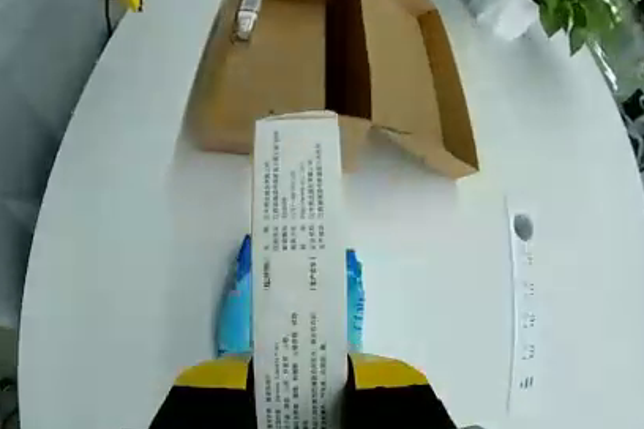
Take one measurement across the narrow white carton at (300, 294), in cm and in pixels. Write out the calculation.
Real span ≈ 2.6 cm
Opposite edges: (252, 295), (344, 294)
Apparent span = √((344 - 252)² + (295 - 294)²) = 92 px
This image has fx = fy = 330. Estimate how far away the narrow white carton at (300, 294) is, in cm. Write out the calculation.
Distance = focal length · real span / apparent span = 330 · 2.6 / 92 = 9.3 cm
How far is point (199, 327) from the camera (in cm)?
28.7
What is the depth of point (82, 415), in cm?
23.2
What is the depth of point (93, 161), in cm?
31.9
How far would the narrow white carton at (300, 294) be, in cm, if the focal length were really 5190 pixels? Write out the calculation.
Distance = focal length · real span / apparent span = 5190 · 2.6 / 92 = 146.7 cm
